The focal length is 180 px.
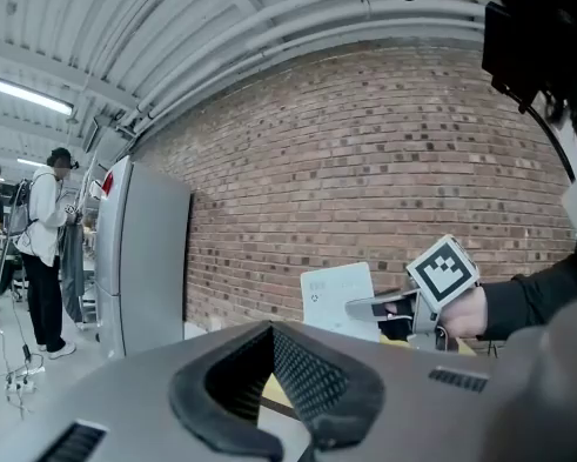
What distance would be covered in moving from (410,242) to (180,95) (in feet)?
7.422

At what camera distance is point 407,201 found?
0.774 m

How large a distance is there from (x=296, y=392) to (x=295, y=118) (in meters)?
1.279

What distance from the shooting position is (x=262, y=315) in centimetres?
98.8

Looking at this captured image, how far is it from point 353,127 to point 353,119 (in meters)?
0.059

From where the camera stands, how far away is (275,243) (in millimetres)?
1012

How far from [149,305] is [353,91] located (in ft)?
6.270

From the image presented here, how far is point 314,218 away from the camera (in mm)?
941

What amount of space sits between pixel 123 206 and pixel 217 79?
1359mm

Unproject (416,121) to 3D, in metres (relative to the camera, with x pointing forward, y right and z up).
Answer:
(0.773, 0.697, 0.585)

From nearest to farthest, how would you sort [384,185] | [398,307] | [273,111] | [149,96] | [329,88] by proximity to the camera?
1. [398,307]
2. [384,185]
3. [329,88]
4. [273,111]
5. [149,96]

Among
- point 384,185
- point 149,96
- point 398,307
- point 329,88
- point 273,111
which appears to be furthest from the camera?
point 149,96

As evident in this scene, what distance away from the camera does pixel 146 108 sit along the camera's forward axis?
57.61 inches

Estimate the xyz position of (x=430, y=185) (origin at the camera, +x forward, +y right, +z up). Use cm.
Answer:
(73.4, 68.6, 22.2)

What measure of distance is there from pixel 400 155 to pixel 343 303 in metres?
0.866

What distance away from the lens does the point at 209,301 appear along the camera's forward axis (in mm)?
1159

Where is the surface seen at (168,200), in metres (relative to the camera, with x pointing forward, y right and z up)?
(1.091, -0.849, 0.227)

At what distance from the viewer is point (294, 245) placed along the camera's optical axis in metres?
0.968

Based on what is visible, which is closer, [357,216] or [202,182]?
[357,216]

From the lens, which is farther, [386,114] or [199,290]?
[199,290]

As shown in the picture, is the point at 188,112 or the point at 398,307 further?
the point at 188,112

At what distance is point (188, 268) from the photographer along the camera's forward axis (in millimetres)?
1283

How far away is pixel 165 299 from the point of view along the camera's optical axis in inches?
41.17
